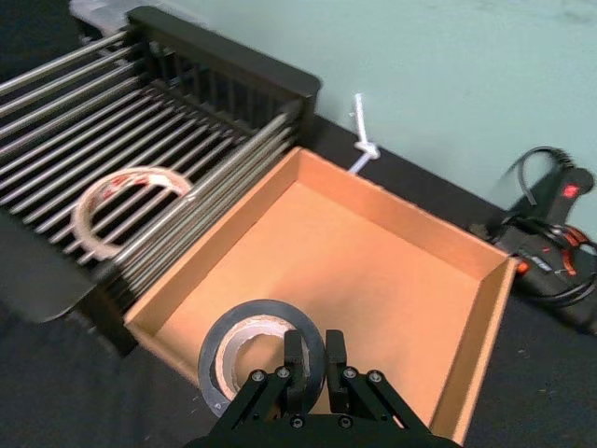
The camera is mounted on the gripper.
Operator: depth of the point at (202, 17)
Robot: 445 mm.
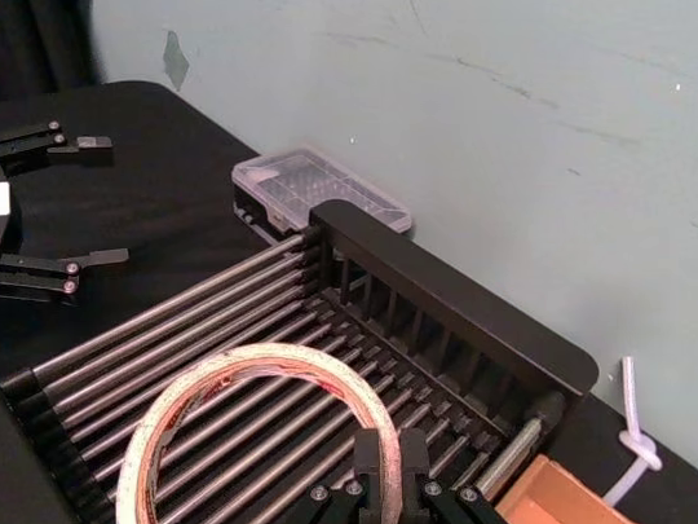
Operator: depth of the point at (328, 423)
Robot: 313 mm.
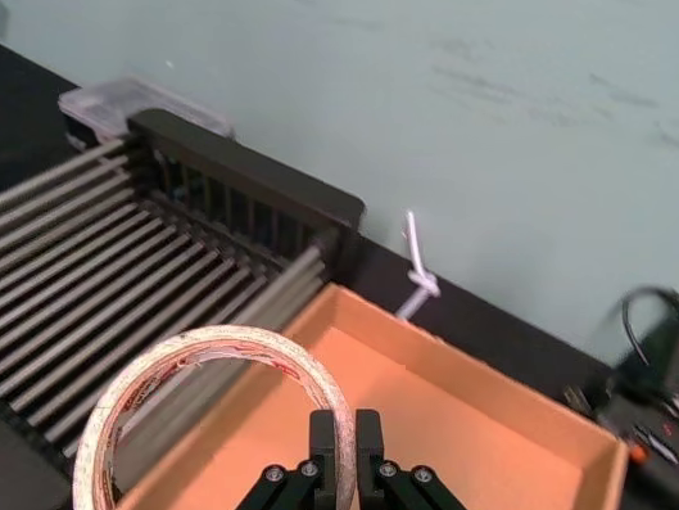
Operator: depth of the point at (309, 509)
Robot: 147 mm.
